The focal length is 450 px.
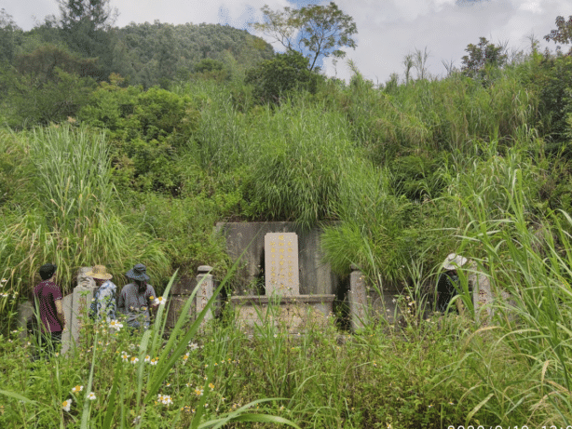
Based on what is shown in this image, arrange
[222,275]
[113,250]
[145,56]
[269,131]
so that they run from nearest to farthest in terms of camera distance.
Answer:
1. [113,250]
2. [222,275]
3. [269,131]
4. [145,56]

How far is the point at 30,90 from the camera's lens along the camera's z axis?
1120 cm

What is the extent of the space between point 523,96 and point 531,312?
23.5ft

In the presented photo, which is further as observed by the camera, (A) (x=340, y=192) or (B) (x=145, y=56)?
(B) (x=145, y=56)

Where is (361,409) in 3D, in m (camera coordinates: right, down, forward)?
(0.40, 1.02, 2.35)

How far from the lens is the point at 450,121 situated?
793cm

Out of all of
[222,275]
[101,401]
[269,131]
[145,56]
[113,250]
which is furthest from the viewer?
[145,56]

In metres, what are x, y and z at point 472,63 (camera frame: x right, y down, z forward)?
(4.70, -3.80, 11.38)

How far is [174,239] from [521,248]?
16.7 feet

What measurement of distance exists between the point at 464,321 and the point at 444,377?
445 millimetres

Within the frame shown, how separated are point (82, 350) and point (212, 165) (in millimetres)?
6231

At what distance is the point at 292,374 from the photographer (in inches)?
102

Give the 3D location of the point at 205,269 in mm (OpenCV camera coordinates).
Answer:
(-1019, 694, 5652)

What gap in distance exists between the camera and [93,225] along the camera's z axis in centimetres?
548

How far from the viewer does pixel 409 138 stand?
816cm

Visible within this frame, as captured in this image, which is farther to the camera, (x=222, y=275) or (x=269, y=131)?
(x=269, y=131)

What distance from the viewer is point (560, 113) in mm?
7547

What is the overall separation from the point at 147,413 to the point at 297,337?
61.3 inches

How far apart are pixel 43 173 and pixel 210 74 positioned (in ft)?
33.1

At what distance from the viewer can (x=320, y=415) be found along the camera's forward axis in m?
2.26

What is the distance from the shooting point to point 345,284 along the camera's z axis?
22.9 feet

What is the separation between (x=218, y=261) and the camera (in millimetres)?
6543
